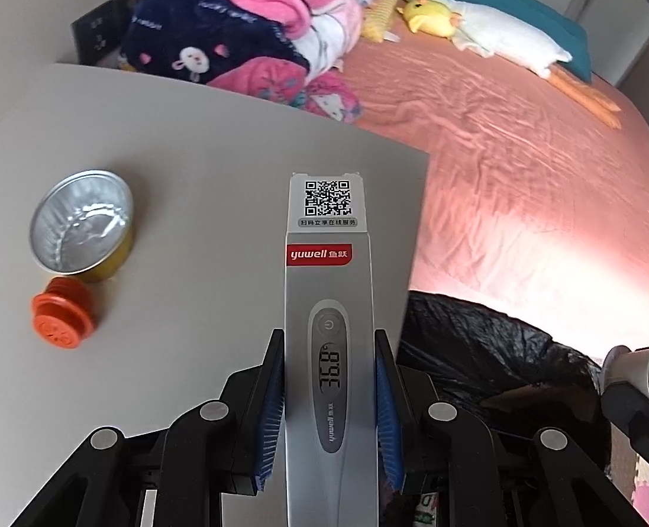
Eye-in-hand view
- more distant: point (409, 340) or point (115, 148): Point (409, 340)
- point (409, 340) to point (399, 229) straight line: 7.0 inches
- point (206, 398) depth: 7.9 inches
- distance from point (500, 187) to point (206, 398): 31.0 inches
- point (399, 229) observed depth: 11.3 inches
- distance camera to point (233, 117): 12.5 inches
